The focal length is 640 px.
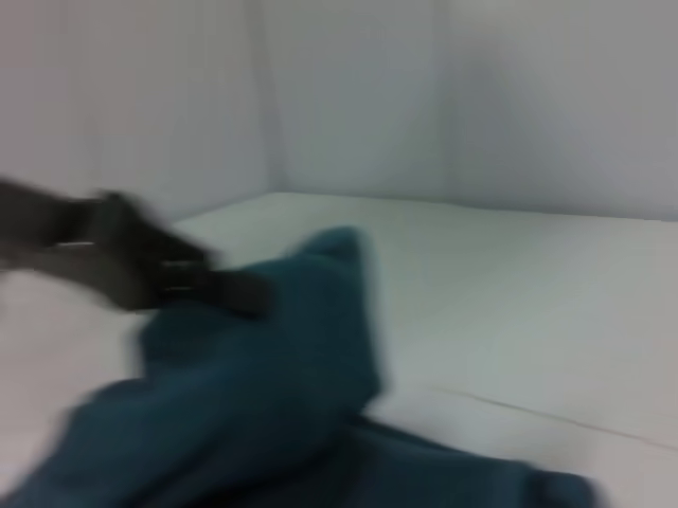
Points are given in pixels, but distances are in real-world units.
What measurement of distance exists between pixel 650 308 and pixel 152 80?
2.640ft

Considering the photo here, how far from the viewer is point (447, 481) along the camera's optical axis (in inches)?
13.64

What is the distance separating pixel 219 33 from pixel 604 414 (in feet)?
3.05

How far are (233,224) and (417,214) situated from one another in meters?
0.31

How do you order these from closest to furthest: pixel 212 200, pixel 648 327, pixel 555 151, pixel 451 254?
1. pixel 648 327
2. pixel 451 254
3. pixel 555 151
4. pixel 212 200

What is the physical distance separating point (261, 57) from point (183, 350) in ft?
3.29

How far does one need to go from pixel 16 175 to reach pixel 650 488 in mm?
857

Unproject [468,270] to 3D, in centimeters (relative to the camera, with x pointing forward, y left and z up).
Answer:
(76.9, -14.8, -1.7)

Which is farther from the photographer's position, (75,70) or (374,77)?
(374,77)

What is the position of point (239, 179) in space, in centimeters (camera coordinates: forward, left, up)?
(122.1, 20.0, 14.7)

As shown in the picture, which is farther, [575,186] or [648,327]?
[575,186]

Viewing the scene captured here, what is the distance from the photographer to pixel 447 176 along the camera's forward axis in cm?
108.9

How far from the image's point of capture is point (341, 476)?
34.5 cm

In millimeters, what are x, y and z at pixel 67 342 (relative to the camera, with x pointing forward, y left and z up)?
(648, 278, -86)

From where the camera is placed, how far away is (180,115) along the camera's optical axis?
109.3 cm

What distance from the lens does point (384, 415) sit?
18.35 inches

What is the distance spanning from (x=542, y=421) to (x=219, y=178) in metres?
0.86

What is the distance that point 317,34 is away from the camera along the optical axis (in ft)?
3.73

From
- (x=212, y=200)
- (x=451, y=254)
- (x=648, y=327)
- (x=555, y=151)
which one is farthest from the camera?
(x=212, y=200)

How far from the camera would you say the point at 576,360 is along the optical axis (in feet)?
1.74

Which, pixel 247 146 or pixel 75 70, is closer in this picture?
pixel 75 70

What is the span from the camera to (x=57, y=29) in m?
0.91

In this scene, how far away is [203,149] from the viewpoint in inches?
44.99
